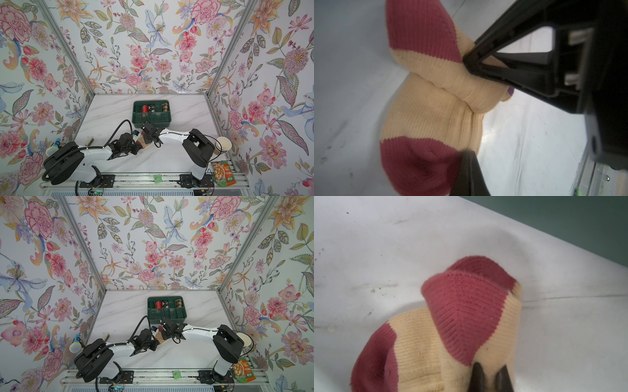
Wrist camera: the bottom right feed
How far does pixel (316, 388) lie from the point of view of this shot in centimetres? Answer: 16.0
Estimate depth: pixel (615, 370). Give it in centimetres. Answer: 10.6
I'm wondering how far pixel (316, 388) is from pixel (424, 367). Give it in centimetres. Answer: 10.9
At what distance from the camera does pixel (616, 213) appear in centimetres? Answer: 5.7
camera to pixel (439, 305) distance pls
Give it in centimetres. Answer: 8.2
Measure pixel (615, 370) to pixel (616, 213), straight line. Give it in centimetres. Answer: 10.5
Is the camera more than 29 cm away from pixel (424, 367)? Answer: No
